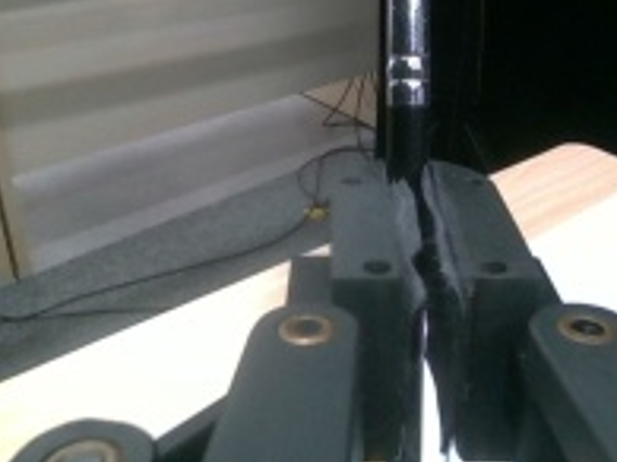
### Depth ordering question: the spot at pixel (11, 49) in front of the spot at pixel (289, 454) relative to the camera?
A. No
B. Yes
A

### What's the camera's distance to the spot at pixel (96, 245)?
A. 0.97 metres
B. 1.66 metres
B

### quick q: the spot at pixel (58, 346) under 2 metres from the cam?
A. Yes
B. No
A

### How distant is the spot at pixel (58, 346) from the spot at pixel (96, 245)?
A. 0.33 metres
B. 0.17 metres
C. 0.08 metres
A

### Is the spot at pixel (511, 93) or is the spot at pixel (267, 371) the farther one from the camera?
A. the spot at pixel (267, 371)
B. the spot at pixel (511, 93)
B

